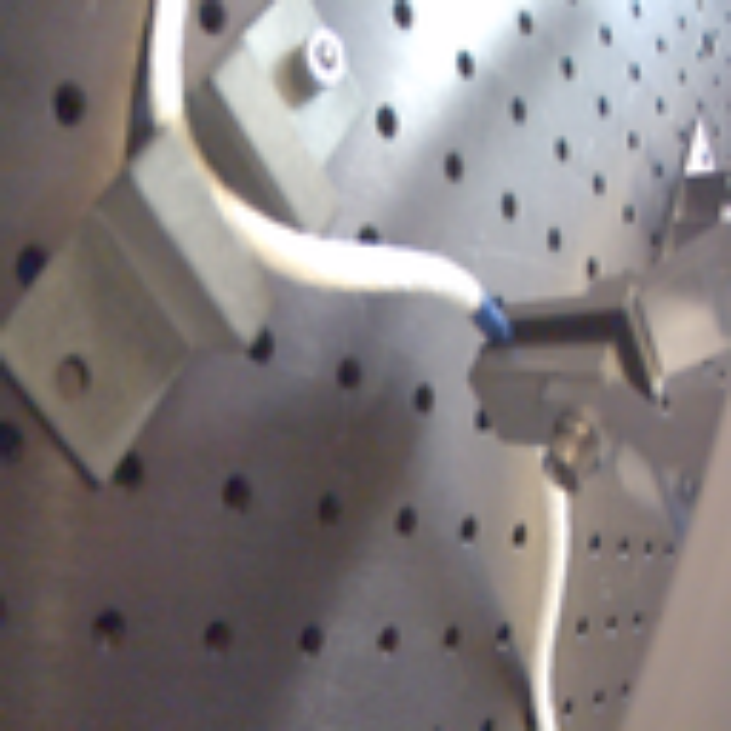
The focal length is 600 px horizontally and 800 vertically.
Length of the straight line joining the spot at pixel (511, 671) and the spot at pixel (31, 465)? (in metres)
0.154 m
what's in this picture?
a blurry close-up of a grey board with rows of holes, with angled metal pieces on it and a white cable with a blue end going into a grey metal part.
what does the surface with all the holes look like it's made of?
grey metal
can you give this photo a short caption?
a white cable running past metal brackets on a perforated board.
